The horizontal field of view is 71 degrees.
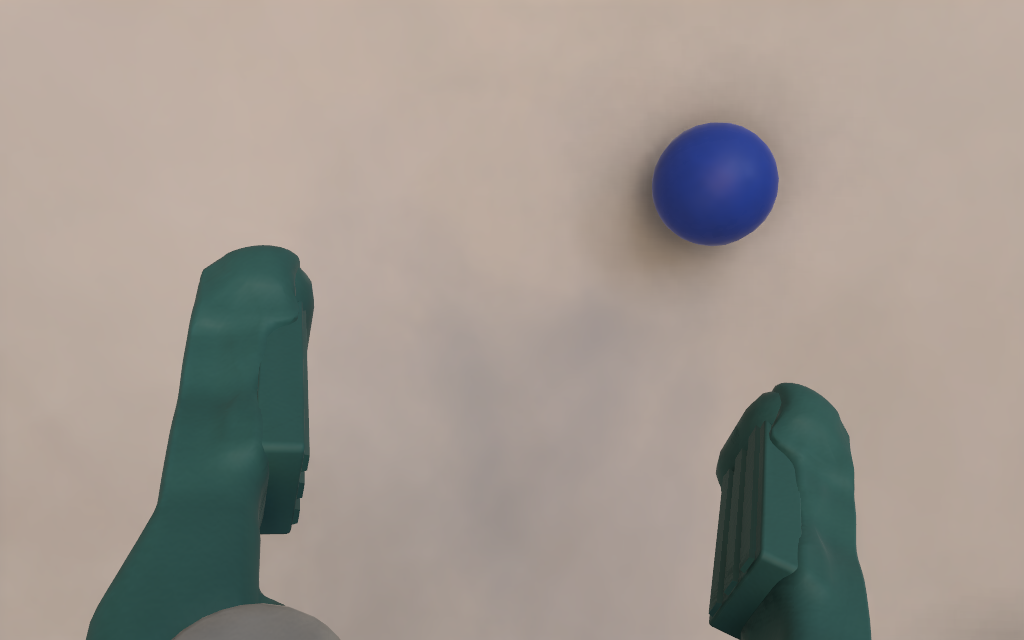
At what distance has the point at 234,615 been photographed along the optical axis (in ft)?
0.210

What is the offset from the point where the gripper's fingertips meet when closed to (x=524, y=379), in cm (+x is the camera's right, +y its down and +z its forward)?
(0.2, 1.4, 13.7)

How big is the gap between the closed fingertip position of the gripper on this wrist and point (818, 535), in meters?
0.051

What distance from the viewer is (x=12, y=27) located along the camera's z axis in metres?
0.237

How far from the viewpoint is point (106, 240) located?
0.254 metres

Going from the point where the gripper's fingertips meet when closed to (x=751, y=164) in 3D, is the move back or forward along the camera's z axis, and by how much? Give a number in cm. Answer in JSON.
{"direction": "forward", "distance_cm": 8.4}

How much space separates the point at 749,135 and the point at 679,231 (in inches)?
1.34

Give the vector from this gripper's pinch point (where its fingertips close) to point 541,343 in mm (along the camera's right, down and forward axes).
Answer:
(8, 0, 134)

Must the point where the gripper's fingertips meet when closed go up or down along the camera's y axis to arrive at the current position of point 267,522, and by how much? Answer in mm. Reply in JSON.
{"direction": "down", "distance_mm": 17}

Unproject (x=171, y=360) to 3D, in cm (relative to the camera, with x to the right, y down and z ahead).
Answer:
(-12.5, 1.5, 26.4)

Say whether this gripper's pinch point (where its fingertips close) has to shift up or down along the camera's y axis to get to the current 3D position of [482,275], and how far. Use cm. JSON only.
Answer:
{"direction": "up", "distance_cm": 2.4}

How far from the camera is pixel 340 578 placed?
283 millimetres

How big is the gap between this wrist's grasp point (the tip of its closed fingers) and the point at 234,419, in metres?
0.053

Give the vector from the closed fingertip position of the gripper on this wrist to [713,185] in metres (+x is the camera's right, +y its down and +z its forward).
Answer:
(0.055, -0.047, 0.084)

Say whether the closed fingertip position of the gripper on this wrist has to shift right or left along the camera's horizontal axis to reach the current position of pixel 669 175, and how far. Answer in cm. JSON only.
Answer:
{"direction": "right", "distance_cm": 4.4}

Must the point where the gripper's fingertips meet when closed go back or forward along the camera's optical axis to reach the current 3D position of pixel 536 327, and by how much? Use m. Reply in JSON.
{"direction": "forward", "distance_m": 0.132}

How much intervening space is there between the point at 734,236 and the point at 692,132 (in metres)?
0.034

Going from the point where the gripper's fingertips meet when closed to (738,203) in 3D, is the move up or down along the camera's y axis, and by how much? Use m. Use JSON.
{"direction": "up", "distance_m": 0.042}

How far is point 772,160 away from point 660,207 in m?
0.035

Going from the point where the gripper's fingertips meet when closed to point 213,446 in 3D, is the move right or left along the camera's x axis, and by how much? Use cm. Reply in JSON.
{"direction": "left", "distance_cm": 3.6}
